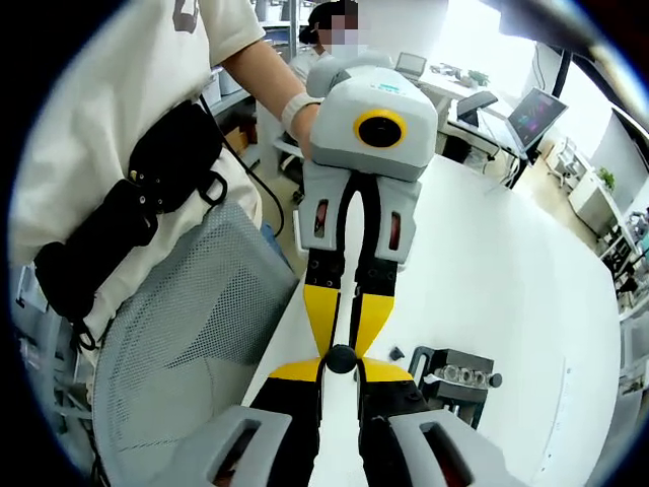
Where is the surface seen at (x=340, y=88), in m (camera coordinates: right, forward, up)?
(0.002, 0.081, 0.082)

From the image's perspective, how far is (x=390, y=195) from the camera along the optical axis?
0.14 metres

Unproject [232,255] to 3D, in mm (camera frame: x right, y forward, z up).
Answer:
(-119, 230, 3)

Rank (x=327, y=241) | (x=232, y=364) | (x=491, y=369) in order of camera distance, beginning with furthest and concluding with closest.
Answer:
(x=232, y=364) → (x=491, y=369) → (x=327, y=241)

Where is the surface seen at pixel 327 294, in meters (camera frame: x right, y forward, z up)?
(-0.005, 0.125, -0.022)

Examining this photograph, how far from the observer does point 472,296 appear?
29.5cm

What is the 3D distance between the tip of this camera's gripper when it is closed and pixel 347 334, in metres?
0.15

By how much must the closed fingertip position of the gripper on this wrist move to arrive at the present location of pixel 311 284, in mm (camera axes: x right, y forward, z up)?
(-18, 1, 46)

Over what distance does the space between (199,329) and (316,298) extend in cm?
18.4

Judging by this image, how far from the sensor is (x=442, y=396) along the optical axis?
0.19 m

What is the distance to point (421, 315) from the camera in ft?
0.93

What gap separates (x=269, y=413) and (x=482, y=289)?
36.8 cm

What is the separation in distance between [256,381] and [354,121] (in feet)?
0.96

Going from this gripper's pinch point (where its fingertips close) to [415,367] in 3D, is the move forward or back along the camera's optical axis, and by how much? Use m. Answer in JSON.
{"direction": "forward", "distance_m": 0.115}

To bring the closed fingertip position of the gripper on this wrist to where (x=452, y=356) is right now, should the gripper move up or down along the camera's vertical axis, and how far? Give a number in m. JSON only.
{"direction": "down", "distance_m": 0.057}

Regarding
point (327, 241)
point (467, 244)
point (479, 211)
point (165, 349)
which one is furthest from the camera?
point (479, 211)

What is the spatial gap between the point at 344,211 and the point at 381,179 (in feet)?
0.11

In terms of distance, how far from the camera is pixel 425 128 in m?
0.09

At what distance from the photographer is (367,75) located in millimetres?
83

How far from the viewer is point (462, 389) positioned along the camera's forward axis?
187 millimetres

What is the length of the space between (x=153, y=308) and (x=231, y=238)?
120 mm

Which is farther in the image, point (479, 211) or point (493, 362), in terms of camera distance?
point (479, 211)

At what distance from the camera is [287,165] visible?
1021 millimetres

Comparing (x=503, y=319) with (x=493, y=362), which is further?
(x=503, y=319)

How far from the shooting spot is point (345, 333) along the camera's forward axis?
0.27 metres

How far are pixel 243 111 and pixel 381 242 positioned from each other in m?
1.76

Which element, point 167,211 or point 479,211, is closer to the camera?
point 167,211
